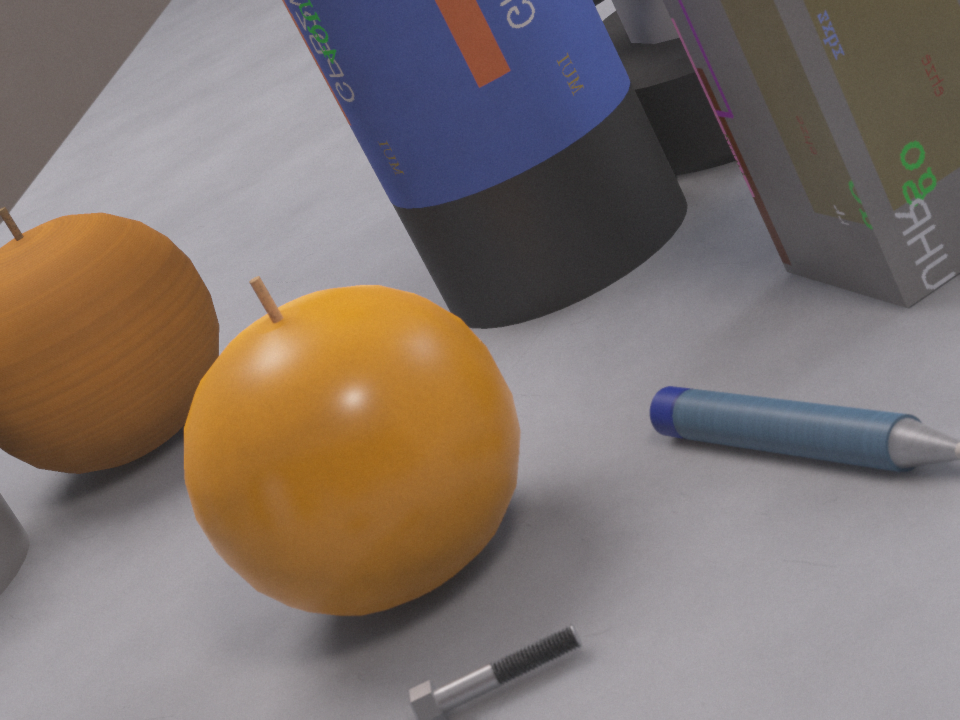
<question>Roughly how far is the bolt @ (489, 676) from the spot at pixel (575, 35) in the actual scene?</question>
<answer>Straight line: 0.207 meters.</answer>
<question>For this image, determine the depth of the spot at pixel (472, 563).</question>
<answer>The camera is 0.406 meters from the spot at pixel (472, 563).</answer>
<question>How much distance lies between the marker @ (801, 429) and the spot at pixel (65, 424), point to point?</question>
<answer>Best guess: 0.242 meters.</answer>
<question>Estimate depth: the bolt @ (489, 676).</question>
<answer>The bolt @ (489, 676) sits about 0.352 meters away.</answer>
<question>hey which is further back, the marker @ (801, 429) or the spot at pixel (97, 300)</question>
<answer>The spot at pixel (97, 300), I'd say.</answer>
